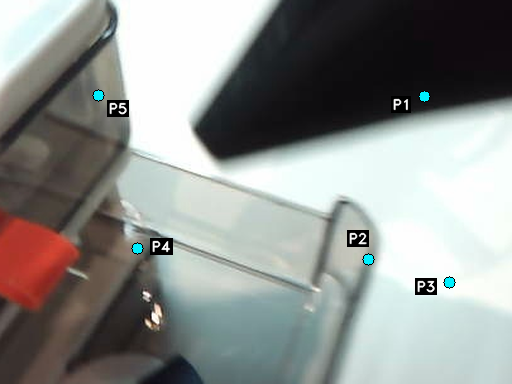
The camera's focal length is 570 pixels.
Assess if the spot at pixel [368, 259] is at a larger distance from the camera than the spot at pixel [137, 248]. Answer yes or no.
Yes

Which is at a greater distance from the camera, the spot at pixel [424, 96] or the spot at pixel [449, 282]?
The spot at pixel [449, 282]

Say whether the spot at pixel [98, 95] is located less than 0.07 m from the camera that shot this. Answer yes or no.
No

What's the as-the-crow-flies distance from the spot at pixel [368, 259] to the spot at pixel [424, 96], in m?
0.180 m

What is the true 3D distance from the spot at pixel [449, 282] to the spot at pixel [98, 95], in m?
0.190 m

